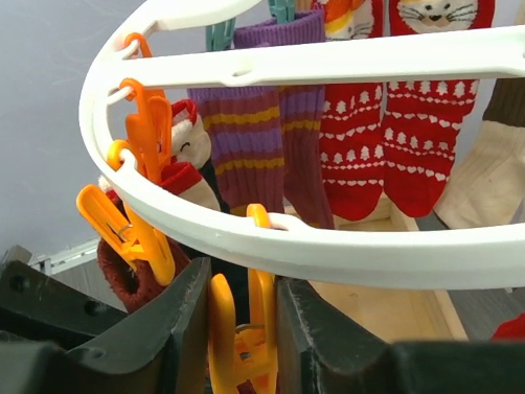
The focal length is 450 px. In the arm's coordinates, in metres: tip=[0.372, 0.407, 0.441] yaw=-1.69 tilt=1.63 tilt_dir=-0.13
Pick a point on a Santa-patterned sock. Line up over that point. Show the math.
Santa-patterned sock: at (432, 7)
Where the gripper would land: (240, 269)
Gap right in the picture ≈ 0.136 m
Gap up in the picture ≈ 0.247 m
Picture right, in the arm's axes = (cos(yaw), sin(yaw)) = (cos(-1.69), sin(-1.69)) = (-0.119, -0.993)
Picture up, in the arm's axes = (-sin(yaw), cos(yaw)) = (0.993, -0.119)
Move = gap right × picture right + gap up × picture up = 0.136 × (-0.119, -0.993) + 0.247 × (0.993, -0.119) = (0.229, -0.164) m
Goal = tip + move = (0.372, 0.407) + (0.229, -0.164) = (0.601, 0.243) m
Length of the move = √(0.229² + (-0.164)²) = 0.282 m
Lined up already (within 0.02 m)? 0.282 ≥ 0.02, so no
